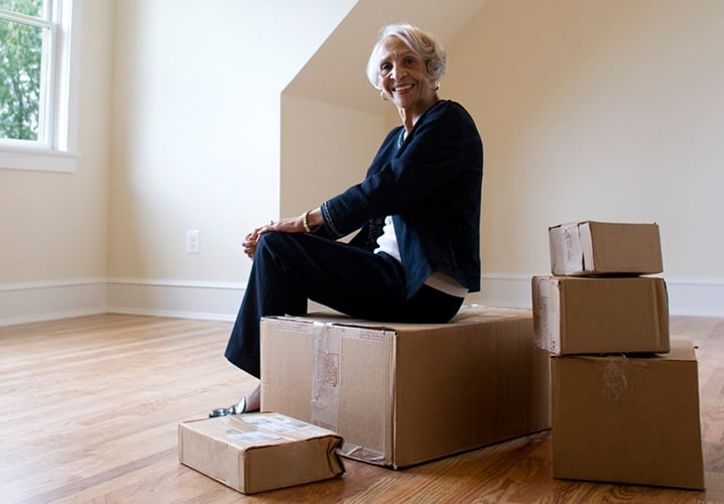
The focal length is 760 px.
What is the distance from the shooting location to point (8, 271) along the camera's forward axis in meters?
3.79

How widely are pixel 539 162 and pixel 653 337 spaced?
2.95m

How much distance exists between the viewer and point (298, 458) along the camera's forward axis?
139 centimetres

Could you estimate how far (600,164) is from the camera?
161 inches

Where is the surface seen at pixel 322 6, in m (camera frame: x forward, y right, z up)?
(3.63, -0.19, 1.17)

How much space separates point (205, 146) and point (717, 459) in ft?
9.88

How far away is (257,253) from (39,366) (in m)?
1.24

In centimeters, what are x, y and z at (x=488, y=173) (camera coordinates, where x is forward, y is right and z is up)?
(440, 73, 45)

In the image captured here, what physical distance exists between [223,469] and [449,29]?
3487 mm

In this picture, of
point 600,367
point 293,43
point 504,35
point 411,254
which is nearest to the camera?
point 600,367

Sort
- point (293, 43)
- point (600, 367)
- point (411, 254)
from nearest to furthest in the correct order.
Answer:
point (600, 367)
point (411, 254)
point (293, 43)

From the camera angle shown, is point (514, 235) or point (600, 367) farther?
point (514, 235)

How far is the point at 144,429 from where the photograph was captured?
179cm

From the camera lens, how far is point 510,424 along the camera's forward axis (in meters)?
1.75

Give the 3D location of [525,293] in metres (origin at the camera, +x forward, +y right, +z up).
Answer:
(4.27, 0.92, -0.23)

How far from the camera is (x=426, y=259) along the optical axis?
164cm

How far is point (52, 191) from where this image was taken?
13.2ft

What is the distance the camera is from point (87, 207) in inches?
166

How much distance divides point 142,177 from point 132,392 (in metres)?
2.22

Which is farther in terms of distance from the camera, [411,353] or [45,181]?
[45,181]

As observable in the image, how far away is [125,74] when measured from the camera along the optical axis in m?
4.27

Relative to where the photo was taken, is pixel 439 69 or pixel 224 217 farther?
pixel 224 217

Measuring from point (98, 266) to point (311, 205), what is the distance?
1.35 meters
